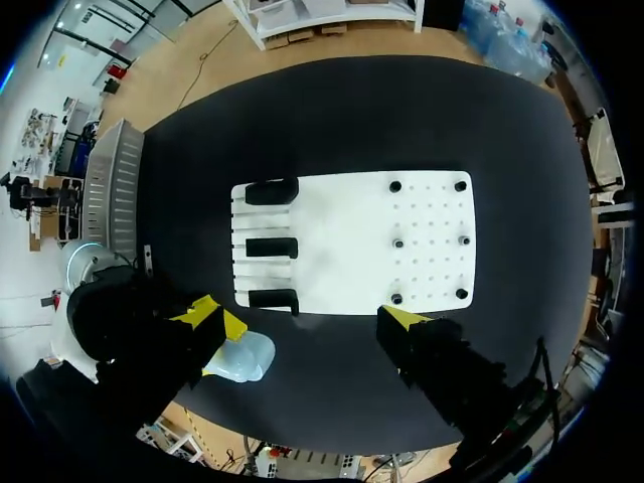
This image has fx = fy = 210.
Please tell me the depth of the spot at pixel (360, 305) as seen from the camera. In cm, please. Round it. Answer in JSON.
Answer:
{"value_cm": 22}
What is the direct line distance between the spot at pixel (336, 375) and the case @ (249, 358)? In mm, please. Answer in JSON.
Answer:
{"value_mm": 185}
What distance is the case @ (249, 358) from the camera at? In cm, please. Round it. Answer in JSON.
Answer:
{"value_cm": 11}
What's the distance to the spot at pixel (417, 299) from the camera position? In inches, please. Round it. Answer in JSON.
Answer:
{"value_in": 8}
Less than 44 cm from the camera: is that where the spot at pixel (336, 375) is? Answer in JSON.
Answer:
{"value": true}
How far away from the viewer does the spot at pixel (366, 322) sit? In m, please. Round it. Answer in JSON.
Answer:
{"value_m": 0.23}
